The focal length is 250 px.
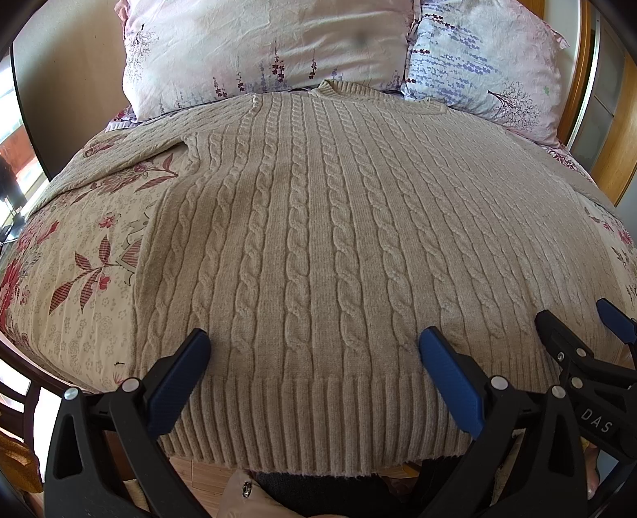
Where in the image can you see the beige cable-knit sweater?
[330,241]

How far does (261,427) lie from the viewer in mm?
87

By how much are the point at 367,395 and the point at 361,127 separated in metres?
0.263

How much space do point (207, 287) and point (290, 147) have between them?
155 millimetres

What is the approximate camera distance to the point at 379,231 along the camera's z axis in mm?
148

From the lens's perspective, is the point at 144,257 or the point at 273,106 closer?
the point at 144,257

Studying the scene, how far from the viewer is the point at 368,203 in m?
0.164

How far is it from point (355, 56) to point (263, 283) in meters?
0.404

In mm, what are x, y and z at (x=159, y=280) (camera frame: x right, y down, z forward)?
(-93, 12, 125)

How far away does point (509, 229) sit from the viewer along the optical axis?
0.498ft

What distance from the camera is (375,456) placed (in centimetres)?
8.0

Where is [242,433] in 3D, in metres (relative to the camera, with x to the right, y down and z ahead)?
(-0.033, 0.075, 0.085)

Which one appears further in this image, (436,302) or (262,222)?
(262,222)

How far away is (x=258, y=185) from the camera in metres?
0.175

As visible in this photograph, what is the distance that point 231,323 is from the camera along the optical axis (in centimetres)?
11.4

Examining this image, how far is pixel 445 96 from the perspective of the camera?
339mm

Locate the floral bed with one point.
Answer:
(85, 257)

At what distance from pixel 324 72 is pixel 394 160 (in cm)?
26.1

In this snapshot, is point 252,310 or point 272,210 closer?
point 252,310
